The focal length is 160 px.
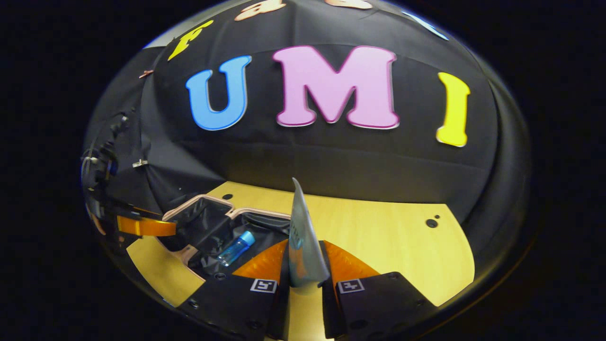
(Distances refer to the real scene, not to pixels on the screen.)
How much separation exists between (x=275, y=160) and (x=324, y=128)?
0.231 metres

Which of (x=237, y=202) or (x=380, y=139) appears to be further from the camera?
(x=237, y=202)

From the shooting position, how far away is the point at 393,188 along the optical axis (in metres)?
0.496

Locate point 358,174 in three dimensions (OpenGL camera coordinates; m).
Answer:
(0.189, 0.004, -0.501)

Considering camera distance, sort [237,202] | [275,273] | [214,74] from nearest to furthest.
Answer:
[275,273], [214,74], [237,202]

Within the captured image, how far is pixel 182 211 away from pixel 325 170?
58.5 centimetres

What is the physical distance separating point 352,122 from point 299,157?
22.1 centimetres

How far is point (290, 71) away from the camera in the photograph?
346mm

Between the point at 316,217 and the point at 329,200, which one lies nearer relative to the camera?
the point at 316,217

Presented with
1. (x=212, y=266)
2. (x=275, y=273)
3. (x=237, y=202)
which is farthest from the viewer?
(x=237, y=202)

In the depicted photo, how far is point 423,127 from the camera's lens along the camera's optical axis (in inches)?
13.34

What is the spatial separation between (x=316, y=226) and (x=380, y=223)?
219 millimetres

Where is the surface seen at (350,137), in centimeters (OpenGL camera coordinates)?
(13.8, 12.9, -42.7)

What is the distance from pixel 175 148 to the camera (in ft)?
1.678

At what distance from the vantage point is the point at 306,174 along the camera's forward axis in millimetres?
562

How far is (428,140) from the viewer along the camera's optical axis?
1.165ft

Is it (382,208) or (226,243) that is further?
(382,208)

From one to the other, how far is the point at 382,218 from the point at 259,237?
419 mm

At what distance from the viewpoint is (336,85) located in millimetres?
345

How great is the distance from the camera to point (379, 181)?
1.621ft

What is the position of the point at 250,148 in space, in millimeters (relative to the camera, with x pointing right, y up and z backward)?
(-206, 115, -546)

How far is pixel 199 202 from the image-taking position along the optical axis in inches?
19.23

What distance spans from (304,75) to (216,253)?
2.102 feet
